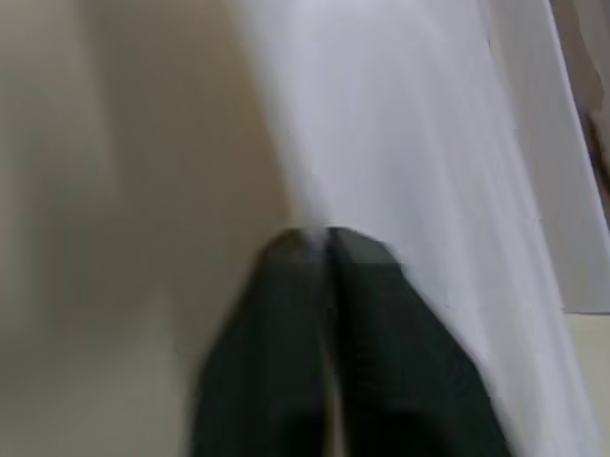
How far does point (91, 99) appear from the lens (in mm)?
100

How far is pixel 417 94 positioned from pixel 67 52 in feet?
0.280

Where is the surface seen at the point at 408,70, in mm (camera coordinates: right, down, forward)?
(27, -41, 141)

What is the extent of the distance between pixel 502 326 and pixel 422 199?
0.040m

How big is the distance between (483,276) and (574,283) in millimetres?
35

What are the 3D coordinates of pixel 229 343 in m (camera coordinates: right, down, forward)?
(-0.010, 0.015, 0.072)

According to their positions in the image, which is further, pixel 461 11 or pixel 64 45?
pixel 461 11

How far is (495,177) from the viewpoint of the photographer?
0.501ft

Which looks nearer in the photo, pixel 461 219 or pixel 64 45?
pixel 64 45

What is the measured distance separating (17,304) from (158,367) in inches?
1.05

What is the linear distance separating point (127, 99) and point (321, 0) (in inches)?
2.03

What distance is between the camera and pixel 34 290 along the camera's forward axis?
0.090 metres

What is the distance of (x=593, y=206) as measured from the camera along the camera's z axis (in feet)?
0.522

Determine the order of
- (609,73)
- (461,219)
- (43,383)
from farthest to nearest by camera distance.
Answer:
(609,73) → (461,219) → (43,383)

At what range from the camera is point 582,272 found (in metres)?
0.161

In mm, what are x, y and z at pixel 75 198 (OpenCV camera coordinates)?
(-41, -5, 96)

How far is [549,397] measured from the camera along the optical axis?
5.85 inches

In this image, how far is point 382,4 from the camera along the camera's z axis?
140mm

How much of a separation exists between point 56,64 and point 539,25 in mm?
139

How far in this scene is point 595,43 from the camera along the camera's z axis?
0.197 metres

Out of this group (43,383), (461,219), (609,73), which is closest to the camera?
(43,383)

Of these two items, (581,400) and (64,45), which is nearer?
(64,45)

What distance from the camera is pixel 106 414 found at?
93mm
